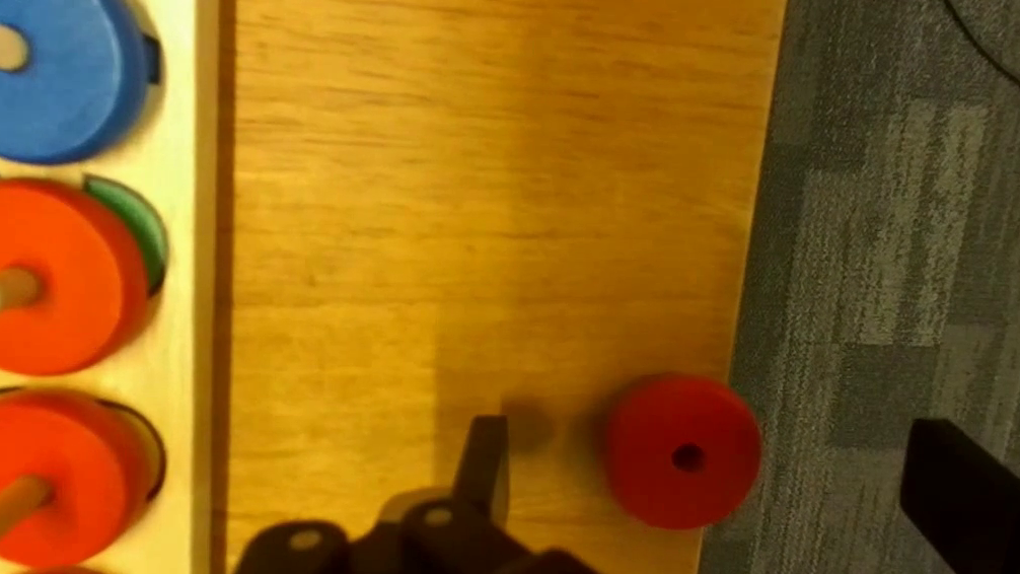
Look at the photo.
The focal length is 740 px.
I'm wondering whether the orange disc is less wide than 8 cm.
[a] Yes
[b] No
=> [a]
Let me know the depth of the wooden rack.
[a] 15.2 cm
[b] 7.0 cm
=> [a]
